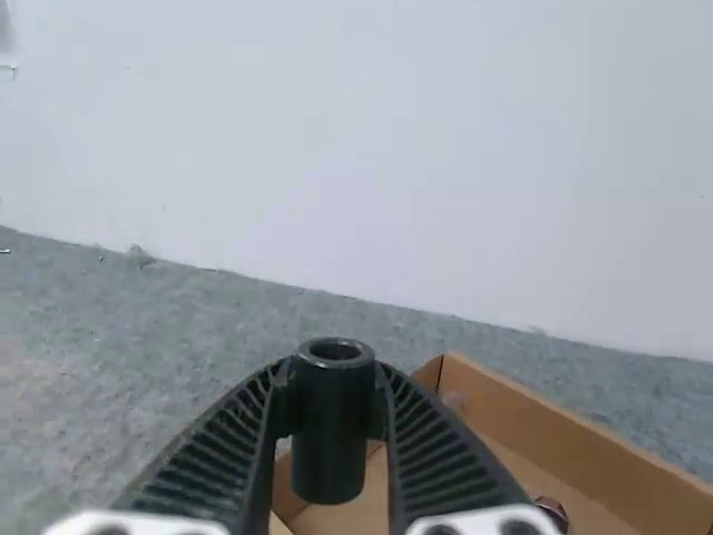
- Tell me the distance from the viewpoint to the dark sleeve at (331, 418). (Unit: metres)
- 0.117 m
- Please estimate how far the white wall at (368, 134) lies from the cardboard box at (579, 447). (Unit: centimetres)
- 29.5 cm
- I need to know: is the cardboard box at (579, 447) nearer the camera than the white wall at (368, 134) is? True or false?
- true
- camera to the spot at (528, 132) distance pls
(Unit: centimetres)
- 39.7 cm
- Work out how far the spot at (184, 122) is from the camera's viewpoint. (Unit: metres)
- 0.503 m
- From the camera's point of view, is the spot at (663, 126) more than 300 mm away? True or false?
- true
